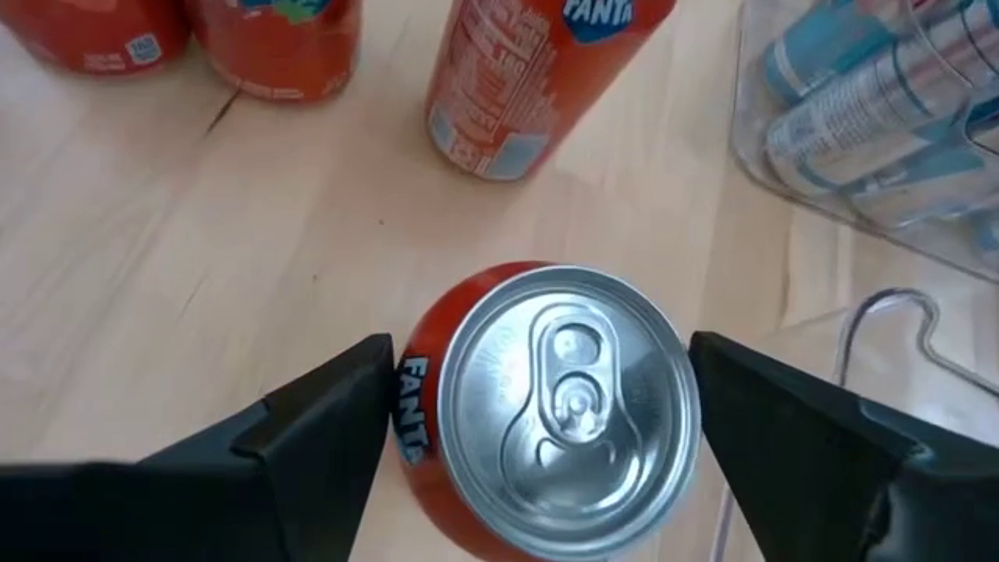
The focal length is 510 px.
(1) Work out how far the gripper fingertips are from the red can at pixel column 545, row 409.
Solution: 2.2 centimeters
